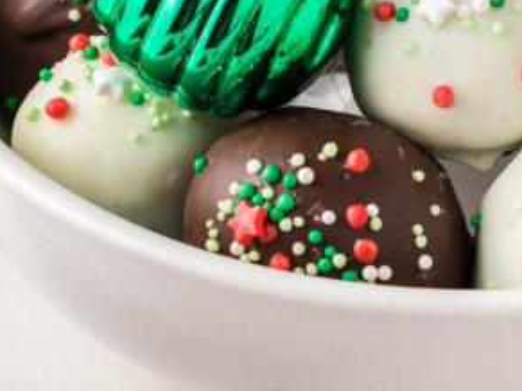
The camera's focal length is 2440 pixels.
Q: the depth at the dark chocolate truffle at [329, 203] (m)? Tell me briefly.
A: 0.323m from the camera.
Q: what depth is point [356, 167] at
[m] Tell me briefly.
A: It's 0.325m away.
Q: Camera distance of point [237, 221] (m)? Tell me briefly.
A: Roughly 0.323m from the viewpoint.
Q: Point [113, 90] — depth (m)? Tell me briefly.
A: That's 0.346m.
Q: what is distance of point [87, 375] to the camera
[m] Tell me briefly.
A: Estimated at 0.360m.
Q: Could you work out the distance between the dark chocolate truffle at [329, 203] and point [113, 90] (m)? Tell me briefly.
A: Estimated: 0.042m.
